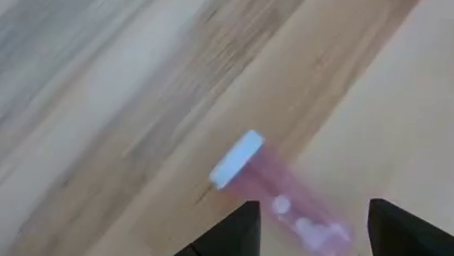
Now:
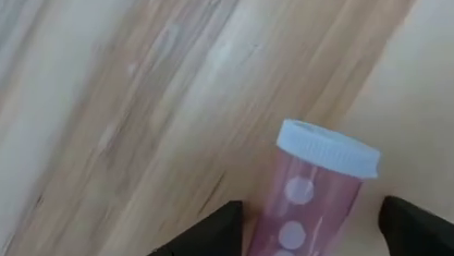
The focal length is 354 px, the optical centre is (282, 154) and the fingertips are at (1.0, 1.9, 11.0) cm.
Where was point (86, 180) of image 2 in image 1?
[111, 171]
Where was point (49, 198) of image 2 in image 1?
[75, 182]
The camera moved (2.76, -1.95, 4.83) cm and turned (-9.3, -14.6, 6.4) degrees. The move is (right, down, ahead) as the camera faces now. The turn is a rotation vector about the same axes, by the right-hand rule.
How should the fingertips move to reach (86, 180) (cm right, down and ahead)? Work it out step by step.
Same point in image 1: (111, 171)
Lens distortion: small
Corrected for the turn = (111, 171) rotated by (9.3, 14.6, -6.4) degrees = (211, 127)
Parallax in x = 211 - 86 = 125 px
Pixels from centre = 211 - 282 = -71 px
Depth = (focal length × move right - pixels from centre × move ahead) / parallax = (354 × 2.76 - (-71) × 4.83) / 125 = (977.04 - (-342.93)) / 125 = 1319.97 / 125 = 10.6 cm
Right of the camera = (x - centre x) × depth / focal length = (86 - 282) × 10.6 / 354 = -5.9 cm
Down from the camera = (y - centre y) × depth / focal length = (180 - 154) × 10.6 / 354 = 0.8 cm
From the fingertips = (right, down, depth) - fingertips = (-5.9, 0.8, 10.6) - (1.0, 1.9, 11.0) = (-6.9, -1.1, -0.4) cm
Would closing now pinch that exact spot? no
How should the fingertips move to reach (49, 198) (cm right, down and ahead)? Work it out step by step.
Same point in image 1: (75, 182)
Lens distortion: small
Corrected for the turn = (75, 182) rotated by (9.3, 14.6, -6.4) degrees = (184, 140)
Parallax in x = 184 - 49 = 135 px
Pixels from centre = 184 - 282 = -98 px
Depth = (focal length × move right - pixels from centre × move ahead) / parallax = (354 × 2.76 - (-98) × 4.83) / 135 = (977.04 - (-473.34)) / 135 = 1450.38 / 135 = 10.7 cm
Right of the camera = (x - centre x) × depth / focal length = (49 - 282) × 10.7 / 354 = -7.0 cm
Down from the camera = (y - centre y) × depth / focal length = (198 - 154) × 10.7 / 354 = 1.3 cm
From the fingertips = (right, down, depth) - fingertips = (-7.0, 1.3, 10.7) - (1.0, 1.9, 11.0) = (-8.0, -0.6, -0.3) cm
Would closing now pinch that exact spot? no
